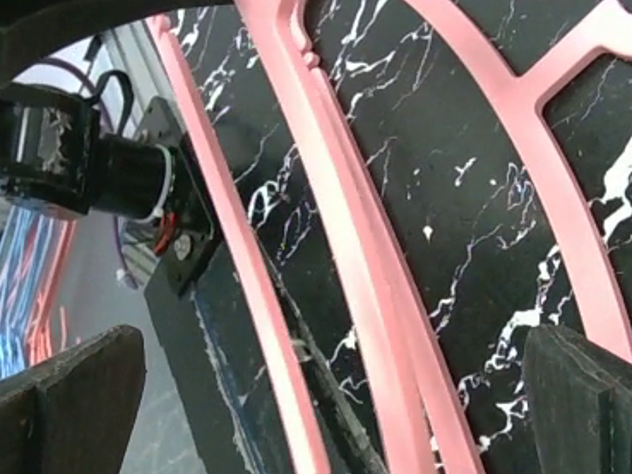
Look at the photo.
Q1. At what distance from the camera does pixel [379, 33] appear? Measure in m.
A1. About 0.389 m.

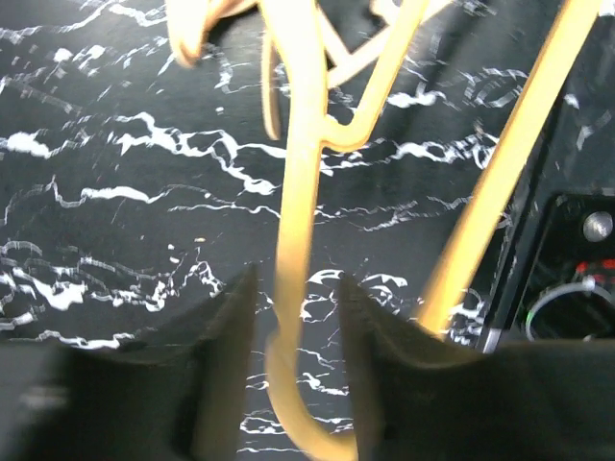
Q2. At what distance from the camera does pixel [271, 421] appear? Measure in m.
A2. About 0.374 m.

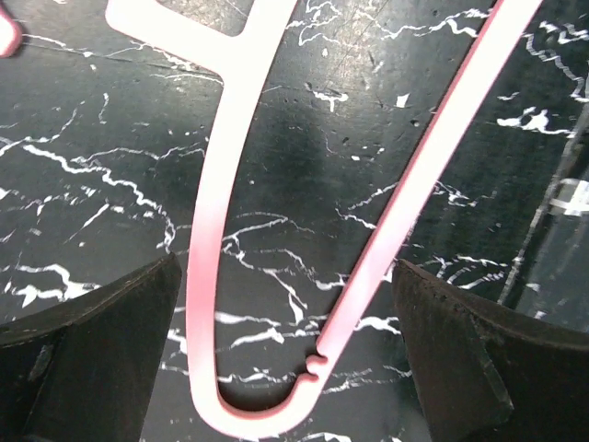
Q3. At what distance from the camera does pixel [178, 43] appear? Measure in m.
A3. About 0.149 m.

